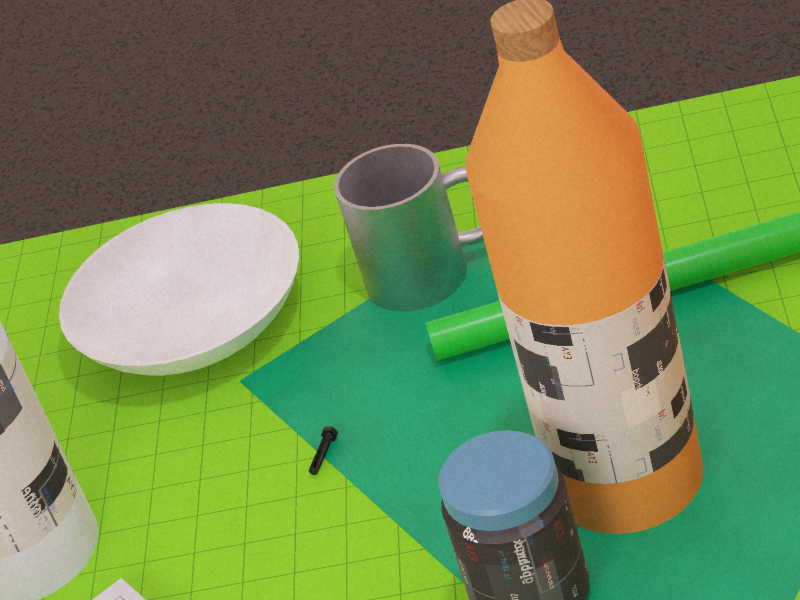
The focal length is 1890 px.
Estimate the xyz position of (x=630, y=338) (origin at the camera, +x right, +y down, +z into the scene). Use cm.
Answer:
(11.7, 2.0, 96.4)

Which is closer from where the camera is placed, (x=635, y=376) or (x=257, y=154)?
(x=635, y=376)

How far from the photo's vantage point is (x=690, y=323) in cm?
116.8

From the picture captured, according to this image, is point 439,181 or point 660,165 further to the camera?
point 660,165

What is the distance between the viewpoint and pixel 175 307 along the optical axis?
1.300 meters

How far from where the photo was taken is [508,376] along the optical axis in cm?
117.0

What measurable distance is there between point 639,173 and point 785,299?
0.905 feet

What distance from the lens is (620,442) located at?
1.004 metres

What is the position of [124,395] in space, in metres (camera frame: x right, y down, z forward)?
(-0.181, 0.063, 1.246)

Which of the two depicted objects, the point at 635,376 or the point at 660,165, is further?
the point at 660,165

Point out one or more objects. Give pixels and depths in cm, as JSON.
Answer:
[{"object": "bowl", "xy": [180, 289], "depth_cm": 131.3}, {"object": "bottle", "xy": [583, 280], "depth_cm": 93.5}]

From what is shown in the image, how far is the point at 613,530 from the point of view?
1.048 m

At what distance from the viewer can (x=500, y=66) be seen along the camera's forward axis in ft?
2.959

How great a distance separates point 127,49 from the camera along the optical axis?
9.593ft

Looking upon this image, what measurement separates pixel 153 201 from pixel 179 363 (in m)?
1.410

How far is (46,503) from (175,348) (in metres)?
0.200

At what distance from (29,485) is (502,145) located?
35.9 cm

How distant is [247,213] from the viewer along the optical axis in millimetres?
1305
